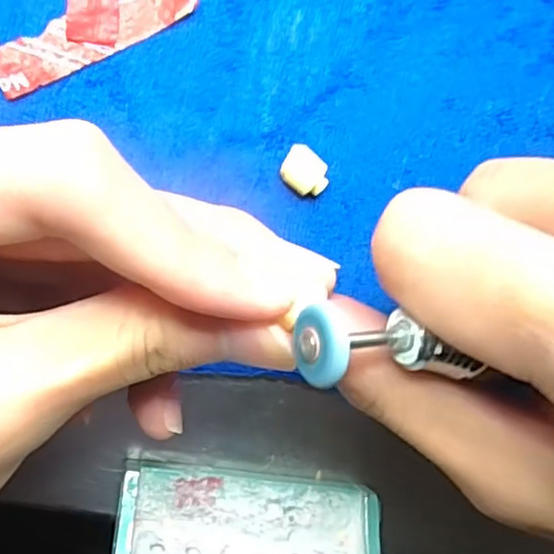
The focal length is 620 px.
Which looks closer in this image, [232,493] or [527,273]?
[527,273]

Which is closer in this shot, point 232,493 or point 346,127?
point 232,493

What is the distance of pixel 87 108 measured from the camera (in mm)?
175

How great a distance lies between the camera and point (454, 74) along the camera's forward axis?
0.649 ft

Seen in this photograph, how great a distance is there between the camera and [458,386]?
0.397 ft

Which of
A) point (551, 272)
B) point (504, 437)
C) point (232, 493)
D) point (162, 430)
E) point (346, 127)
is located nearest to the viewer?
point (551, 272)

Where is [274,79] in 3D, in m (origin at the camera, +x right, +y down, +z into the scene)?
(-0.002, -0.055, 0.186)

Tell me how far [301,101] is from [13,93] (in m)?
0.08

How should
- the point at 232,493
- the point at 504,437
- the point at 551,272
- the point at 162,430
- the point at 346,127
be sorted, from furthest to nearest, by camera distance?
1. the point at 346,127
2. the point at 232,493
3. the point at 162,430
4. the point at 504,437
5. the point at 551,272

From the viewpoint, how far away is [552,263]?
0.10 meters

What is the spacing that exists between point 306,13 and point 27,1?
3.06 inches

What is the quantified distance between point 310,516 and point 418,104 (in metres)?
0.12

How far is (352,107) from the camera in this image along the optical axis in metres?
0.19

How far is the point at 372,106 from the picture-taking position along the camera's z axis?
19.2cm

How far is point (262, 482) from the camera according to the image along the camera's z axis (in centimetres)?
17.3

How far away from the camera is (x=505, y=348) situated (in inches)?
3.99

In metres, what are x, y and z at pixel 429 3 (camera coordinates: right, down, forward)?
(0.042, -0.077, 0.198)

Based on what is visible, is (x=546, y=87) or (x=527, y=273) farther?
(x=546, y=87)

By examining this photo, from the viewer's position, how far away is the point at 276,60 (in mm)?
187

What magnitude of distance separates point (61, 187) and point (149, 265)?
1.8 cm

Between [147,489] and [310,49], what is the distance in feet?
0.44

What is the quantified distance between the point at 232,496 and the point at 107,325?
0.253 feet

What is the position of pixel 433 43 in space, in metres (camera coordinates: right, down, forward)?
(0.043, -0.066, 0.197)
